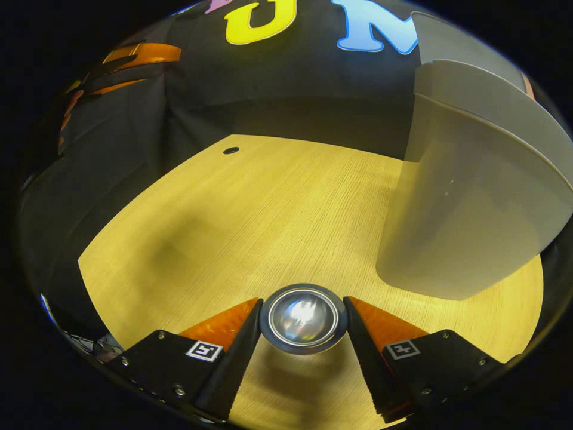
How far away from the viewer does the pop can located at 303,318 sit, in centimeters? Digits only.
10.7
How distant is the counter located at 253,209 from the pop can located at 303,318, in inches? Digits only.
11.1
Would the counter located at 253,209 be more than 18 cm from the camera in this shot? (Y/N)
Y
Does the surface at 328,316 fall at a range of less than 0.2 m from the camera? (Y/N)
Y
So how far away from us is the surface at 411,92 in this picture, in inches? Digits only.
11.5
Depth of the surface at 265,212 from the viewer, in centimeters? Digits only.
35.5
